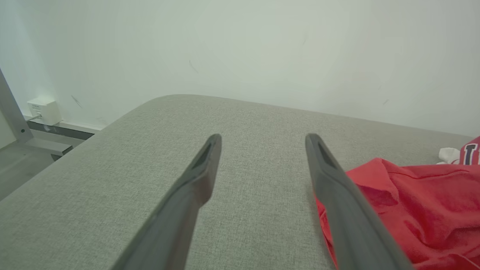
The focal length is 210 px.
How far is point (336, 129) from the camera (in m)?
0.376
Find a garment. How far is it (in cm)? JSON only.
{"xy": [438, 211], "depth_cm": 19.2}
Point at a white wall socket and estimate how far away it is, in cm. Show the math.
Location: (42, 109)
Endpoints: (40, 96), (50, 125)
Span in pixels = √((50 − 40)² + (125 − 96)²) = 31 px
Real span ≈ 10.9 cm
Distance = focal length × real span / span in pixels = 210 × 10.9 / 31 = 73.8 cm
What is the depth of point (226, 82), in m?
0.621
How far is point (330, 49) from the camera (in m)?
0.545
